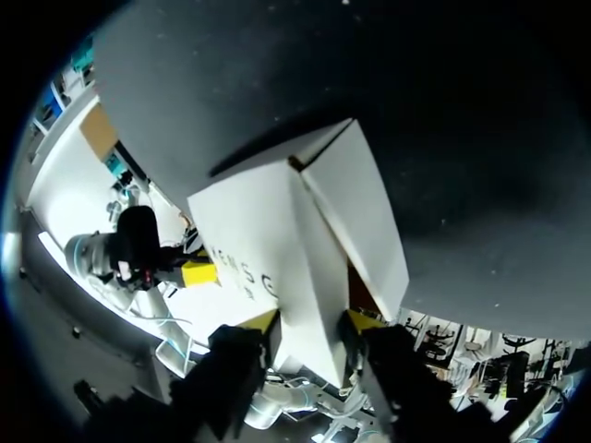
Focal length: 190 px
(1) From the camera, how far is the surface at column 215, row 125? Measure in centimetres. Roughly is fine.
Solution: ~11cm.
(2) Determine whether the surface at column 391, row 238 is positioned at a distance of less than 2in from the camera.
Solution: No.
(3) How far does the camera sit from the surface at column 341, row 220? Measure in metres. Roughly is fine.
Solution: ~0.07m.
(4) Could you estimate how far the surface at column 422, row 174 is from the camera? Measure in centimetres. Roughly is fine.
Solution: ~7cm.
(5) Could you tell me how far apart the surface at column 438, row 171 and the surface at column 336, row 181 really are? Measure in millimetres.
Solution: ~45mm.
